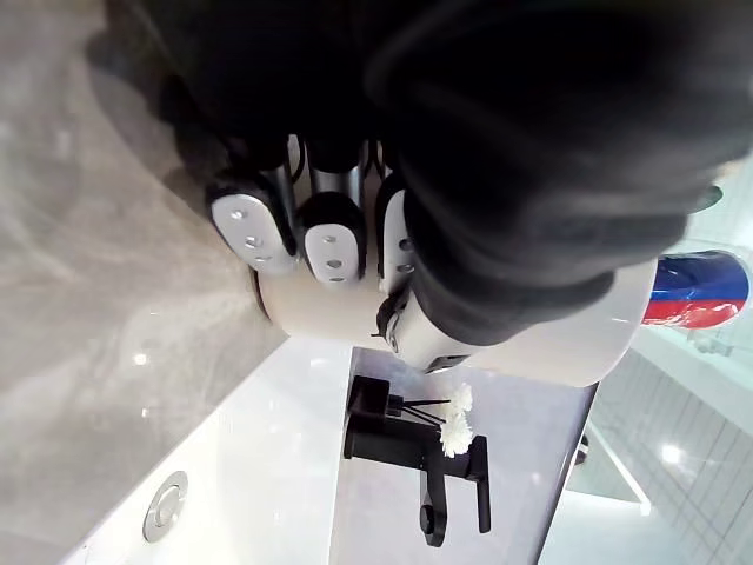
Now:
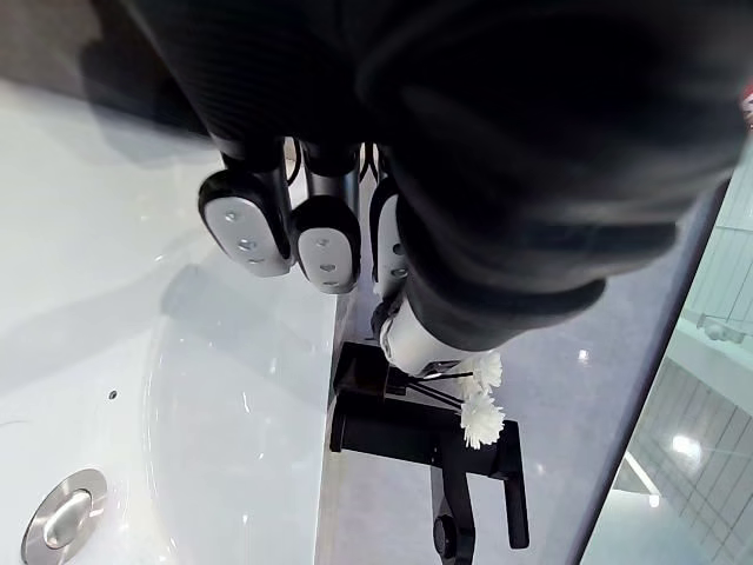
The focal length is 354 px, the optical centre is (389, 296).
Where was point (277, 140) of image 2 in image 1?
on the gripper
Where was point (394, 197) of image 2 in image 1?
on the gripper
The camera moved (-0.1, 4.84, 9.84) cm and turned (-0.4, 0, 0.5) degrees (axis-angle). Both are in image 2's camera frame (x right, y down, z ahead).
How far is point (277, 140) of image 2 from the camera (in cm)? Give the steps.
Same point in image 1: it moves with the camera, so can't triangulate
Depth ≈ 8.1 cm
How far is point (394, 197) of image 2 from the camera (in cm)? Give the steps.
Same point in image 1: it moves with the camera, so can't triangulate
Depth ≈ 7.8 cm
